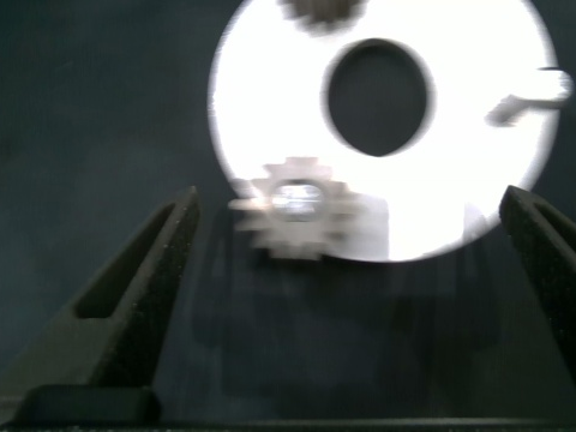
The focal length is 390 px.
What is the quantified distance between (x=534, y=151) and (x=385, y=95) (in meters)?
0.065

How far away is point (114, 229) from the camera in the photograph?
17.8cm

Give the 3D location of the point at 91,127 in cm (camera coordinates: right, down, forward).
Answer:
(-8.7, -3.9, 17.9)

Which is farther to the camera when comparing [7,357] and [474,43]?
[7,357]

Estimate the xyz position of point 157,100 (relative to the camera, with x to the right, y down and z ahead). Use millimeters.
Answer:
(-57, -51, 175)

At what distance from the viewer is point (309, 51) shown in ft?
0.533

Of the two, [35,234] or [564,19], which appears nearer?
[564,19]

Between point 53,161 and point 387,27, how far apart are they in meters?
0.157

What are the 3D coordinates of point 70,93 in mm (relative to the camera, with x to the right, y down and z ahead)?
(-97, -55, 180)

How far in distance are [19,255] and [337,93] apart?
160 millimetres

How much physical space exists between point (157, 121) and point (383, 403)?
0.512ft

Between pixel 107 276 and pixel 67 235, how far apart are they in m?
0.110

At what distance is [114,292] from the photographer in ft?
0.287

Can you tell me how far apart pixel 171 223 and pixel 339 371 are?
0.338 ft

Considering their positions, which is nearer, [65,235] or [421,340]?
[421,340]

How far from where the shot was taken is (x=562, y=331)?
89 mm

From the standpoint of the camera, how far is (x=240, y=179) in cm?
16.9

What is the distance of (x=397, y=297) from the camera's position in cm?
16.2

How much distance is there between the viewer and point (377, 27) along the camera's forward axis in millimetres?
159

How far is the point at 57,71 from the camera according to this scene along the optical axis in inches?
7.13

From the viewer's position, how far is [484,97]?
0.504ft
